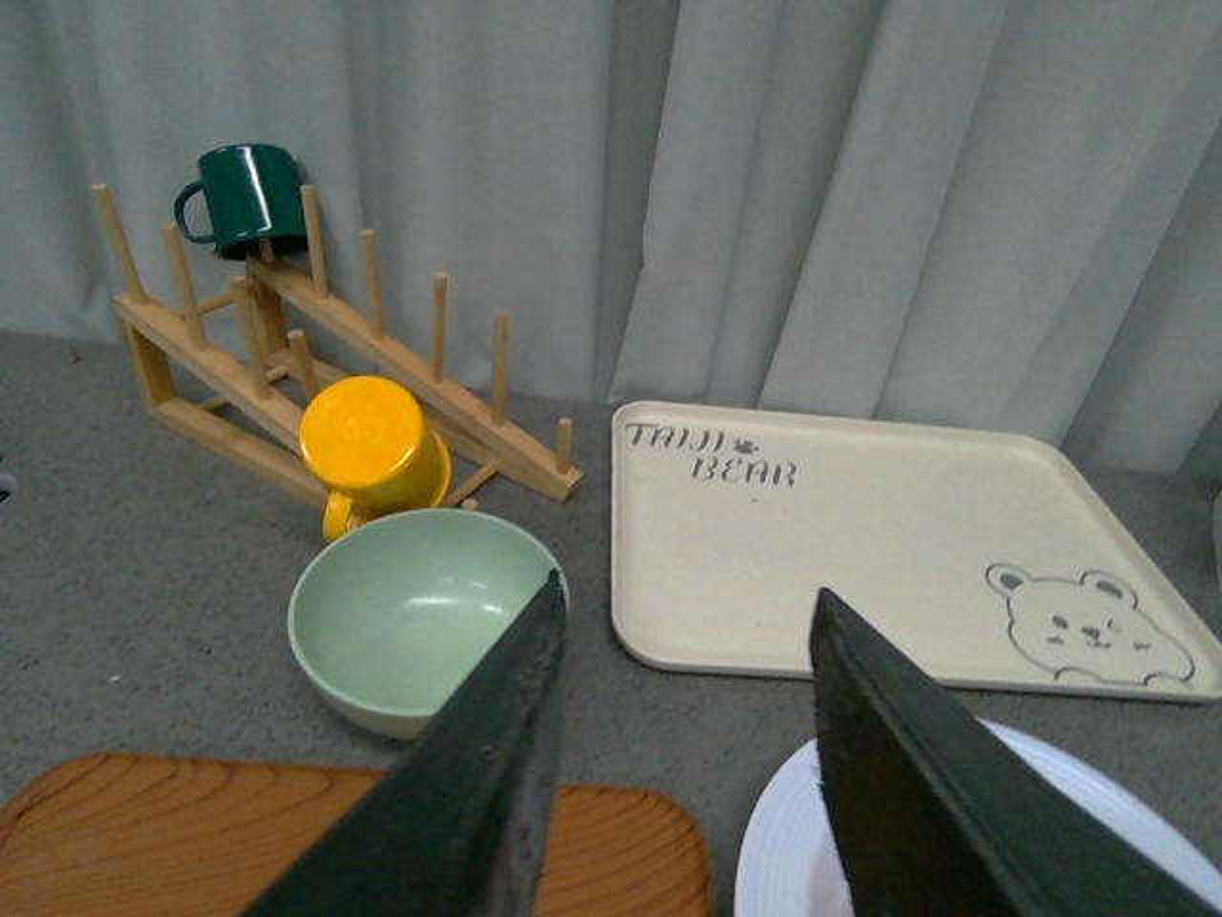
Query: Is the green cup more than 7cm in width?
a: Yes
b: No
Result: a
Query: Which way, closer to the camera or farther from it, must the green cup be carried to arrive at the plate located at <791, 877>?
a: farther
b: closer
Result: b
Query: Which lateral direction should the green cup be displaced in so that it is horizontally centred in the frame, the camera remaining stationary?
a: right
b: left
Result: a
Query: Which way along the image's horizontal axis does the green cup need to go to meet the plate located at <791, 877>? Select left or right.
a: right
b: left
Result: a
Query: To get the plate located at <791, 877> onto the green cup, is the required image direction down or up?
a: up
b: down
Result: a
